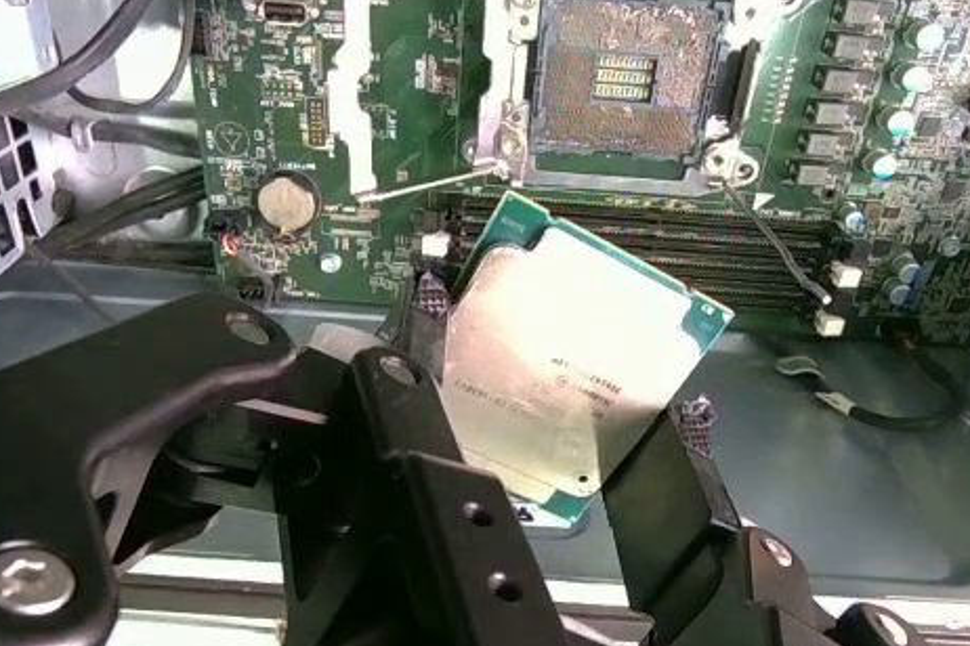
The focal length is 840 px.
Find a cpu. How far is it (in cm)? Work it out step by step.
Pixel: (574, 374)
Edge pixels: (449, 313), (650, 424)
Span in pixels = √((650 - 449)² + (424 - 313)²) = 230 px
True span ≈ 4.3 cm
Depth = focal length · true span / span in pixels = 840 · 4.3 / 230 = 15.7 cm
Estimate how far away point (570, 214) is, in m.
0.298
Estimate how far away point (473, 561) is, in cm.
8.2
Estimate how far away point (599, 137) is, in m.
0.281
